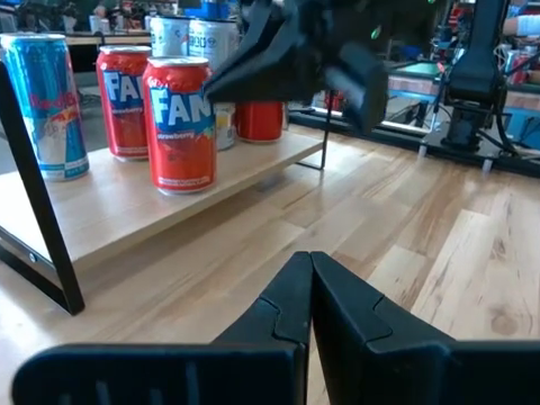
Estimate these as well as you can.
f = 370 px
* **the surface at (465, 212) distance to camera (m):** 0.46
* **the red can at (180, 124) distance to camera (m):** 0.33
* **the surface at (406, 285) distance to camera (m):** 0.32
* **the surface at (532, 259) distance to camera (m):** 0.37
* **the surface at (125, 338) distance to camera (m):** 0.25
* **the surface at (444, 287) distance to camera (m):** 0.32
